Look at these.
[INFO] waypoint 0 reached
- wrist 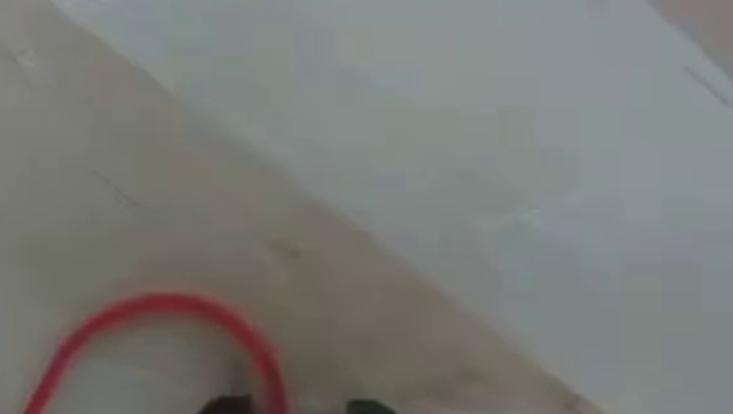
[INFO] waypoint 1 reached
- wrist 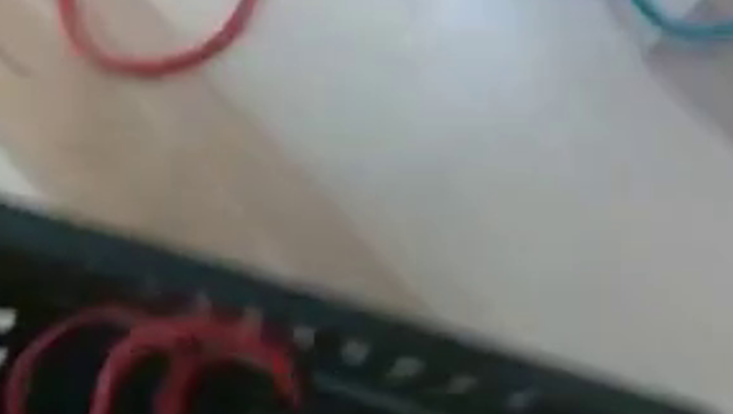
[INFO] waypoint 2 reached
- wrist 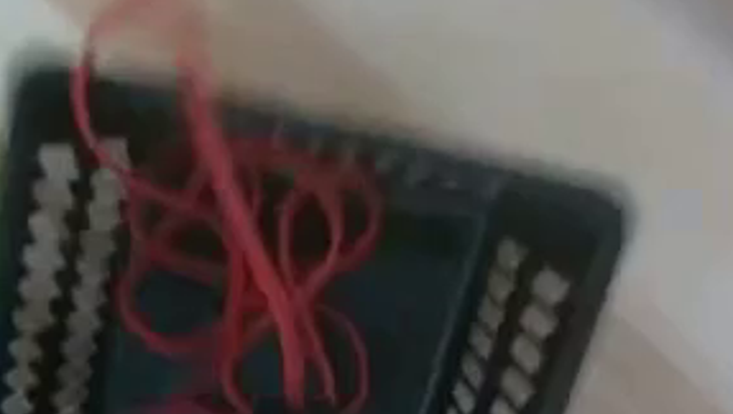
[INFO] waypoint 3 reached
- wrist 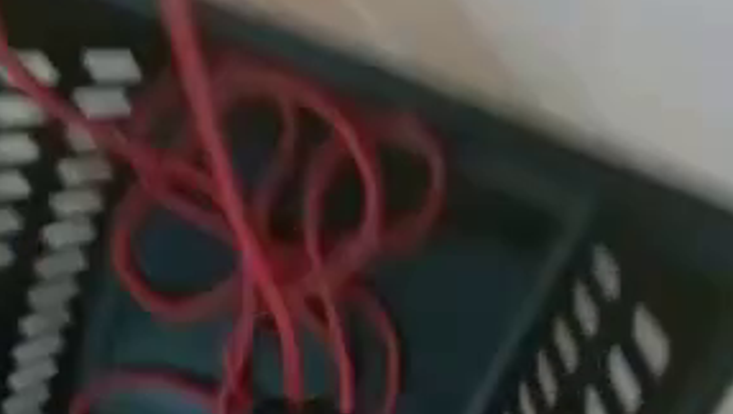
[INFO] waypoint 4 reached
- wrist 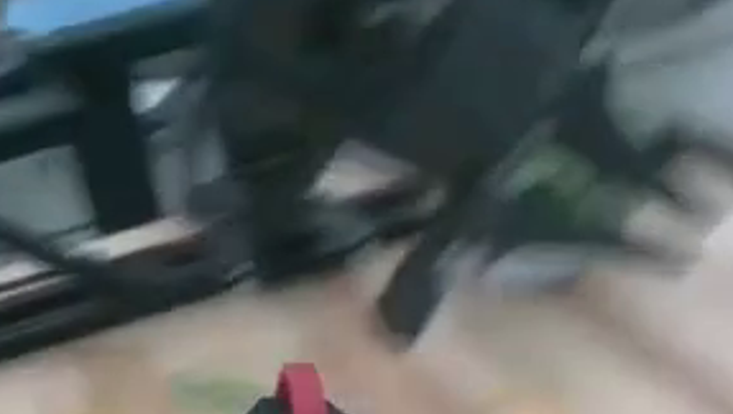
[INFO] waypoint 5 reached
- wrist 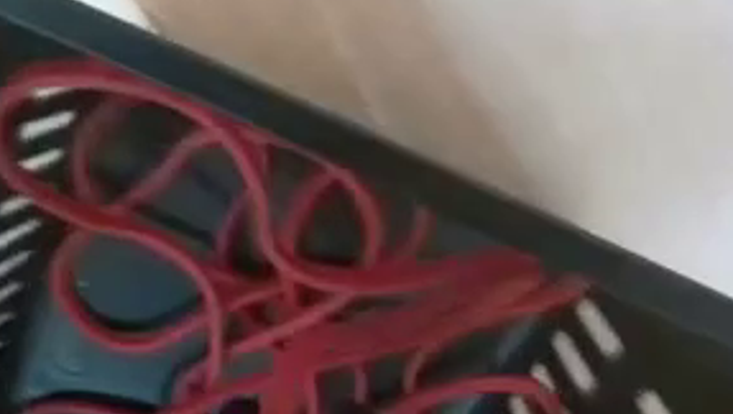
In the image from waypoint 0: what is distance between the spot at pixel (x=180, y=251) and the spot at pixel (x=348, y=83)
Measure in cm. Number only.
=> 2.8
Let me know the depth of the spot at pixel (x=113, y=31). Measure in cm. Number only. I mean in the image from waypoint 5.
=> 8.3
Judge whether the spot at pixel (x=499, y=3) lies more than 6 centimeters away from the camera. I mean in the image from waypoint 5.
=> Yes
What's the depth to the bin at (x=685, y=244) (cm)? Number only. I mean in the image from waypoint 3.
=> 10.4
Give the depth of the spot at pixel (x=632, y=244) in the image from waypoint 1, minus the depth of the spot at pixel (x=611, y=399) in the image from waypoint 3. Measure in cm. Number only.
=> 2.5
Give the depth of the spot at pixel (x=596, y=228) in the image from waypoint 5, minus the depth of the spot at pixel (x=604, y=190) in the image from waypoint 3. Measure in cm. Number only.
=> 4.2
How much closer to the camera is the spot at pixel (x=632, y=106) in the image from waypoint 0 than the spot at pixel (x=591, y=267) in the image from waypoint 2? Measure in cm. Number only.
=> 3.8
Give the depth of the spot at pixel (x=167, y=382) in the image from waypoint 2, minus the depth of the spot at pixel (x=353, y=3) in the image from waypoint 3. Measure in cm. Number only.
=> 5.5
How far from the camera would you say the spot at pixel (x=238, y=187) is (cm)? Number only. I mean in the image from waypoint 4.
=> 65.9
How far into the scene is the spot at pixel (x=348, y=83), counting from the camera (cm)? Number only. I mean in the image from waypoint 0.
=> 10.2
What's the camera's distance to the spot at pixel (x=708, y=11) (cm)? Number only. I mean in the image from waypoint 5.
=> 13.5
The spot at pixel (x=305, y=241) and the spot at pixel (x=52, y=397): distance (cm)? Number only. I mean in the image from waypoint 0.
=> 3.7
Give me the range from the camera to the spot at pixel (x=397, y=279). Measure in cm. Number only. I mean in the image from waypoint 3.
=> 16.2
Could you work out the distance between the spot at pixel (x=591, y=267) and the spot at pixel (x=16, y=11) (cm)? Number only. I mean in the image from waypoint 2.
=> 14.5
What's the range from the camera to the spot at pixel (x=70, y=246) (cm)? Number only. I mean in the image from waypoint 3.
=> 15.9
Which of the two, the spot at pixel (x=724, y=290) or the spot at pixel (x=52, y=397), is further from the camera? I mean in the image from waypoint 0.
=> spot at pixel (x=724, y=290)
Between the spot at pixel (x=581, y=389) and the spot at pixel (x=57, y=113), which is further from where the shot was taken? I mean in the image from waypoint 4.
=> spot at pixel (x=57, y=113)
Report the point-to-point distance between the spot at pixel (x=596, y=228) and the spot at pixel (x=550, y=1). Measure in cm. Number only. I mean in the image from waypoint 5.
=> 3.8
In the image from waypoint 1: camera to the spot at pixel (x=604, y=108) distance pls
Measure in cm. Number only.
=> 15.0
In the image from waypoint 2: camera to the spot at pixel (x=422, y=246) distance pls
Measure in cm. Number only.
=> 20.3
